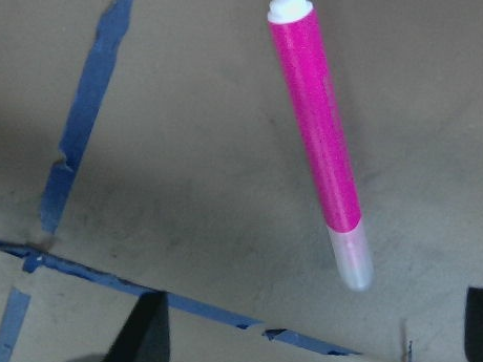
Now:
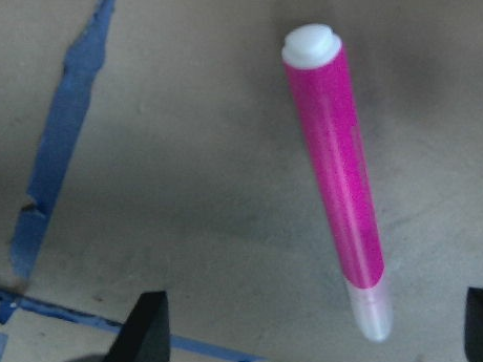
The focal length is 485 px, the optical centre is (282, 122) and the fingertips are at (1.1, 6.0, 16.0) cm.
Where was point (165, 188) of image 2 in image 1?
[173, 143]
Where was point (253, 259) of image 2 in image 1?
[248, 214]
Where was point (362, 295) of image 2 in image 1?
[343, 240]
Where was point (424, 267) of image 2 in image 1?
[397, 219]
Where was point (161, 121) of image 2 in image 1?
[171, 78]
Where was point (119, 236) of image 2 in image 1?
[133, 190]
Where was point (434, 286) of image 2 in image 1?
[407, 240]
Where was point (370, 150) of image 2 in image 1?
[343, 106]
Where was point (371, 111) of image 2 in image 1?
[342, 70]
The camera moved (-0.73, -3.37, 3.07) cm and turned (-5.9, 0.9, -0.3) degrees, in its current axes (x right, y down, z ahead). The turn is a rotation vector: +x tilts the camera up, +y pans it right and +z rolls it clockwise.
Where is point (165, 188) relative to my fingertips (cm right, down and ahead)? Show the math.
Same point in image 1: (173, 143)
Lens distortion: small
With the camera's turn undone = (173, 143) rotated by (5.9, -0.9, 0.3) degrees = (165, 92)
Shift in y = 92 - 188 = -96 px
Pixels from centre = 92 - 122 = -30 px
Depth = (focal length · move down - pixels from centre · move ahead) / shift = (485 · (-3.37) - (-30) · 3.07) / (-96) = (-1634.45 - (-92.1)) / (-96) = -1542.35 / (-96) = 16.1 cm
Right of the camera = (x - centre x) · depth / focal length = (165 - 282) · 16.1 / 485 = -3.9 cm
Down from the camera = (y - centre y) · depth / focal length = (188 - 122) · 16.1 / 485 = 2.2 cm
From the fingertips = (right, down, depth) - fingertips = (-3.9, 2.2, 16.1) - (1.1, 6.0, 16.0) = (-5.0, -3.8, 0.1) cm
Between the fingers? no
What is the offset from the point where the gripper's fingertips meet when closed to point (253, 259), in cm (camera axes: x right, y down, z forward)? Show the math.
Same point in image 1: (248, 214)
Lens distortion: small
With the camera's turn undone = (248, 214) rotated by (5.9, -0.9, 0.3) degrees = (241, 163)
Shift in y = 163 - 259 = -96 px
Pixels from centre = 163 - 122 = 41 px
Depth = (focal length · move down - pixels from centre · move ahead) / shift = (485 · (-3.37) - 41 · 3.07) / (-96) = (-1634.45 - 125.87) / (-96) = -1760.32 / (-96) = 18.3 cm
Right of the camera = (x - centre x) · depth / focal length = (253 - 282) · 18.3 / 485 = -1.1 cm
Down from the camera = (y - centre y) · depth / focal length = (259 - 122) · 18.3 / 485 = 5.2 cm
From the fingertips = (right, down, depth) - fingertips = (-1.1, 5.2, 18.3) - (1.1, 6.0, 16.0) = (-2.2, -0.8, 2.3) cm
Between the fingers? no
